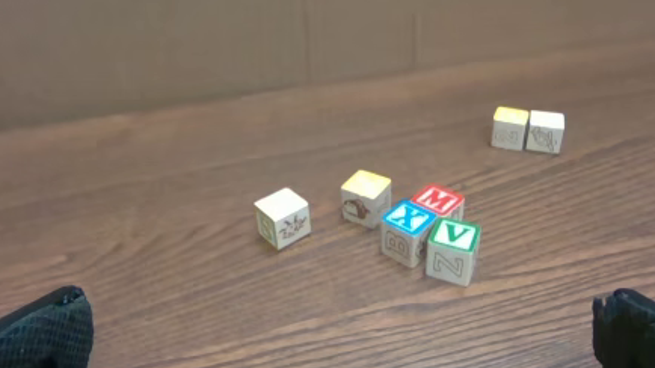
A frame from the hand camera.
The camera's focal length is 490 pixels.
How far to go forward till I'm level with the whitish block @ (282, 207)?
About 233 millimetres.

What's the horizontal offset of the whitish block @ (282, 207) from the tool tip in this view?
Roughly 42 millimetres left for the whitish block @ (282, 207).

Would you say the small red-framed wooden cube @ (436, 198) is less than 180 millimetres from the gripper's fingertips?
no

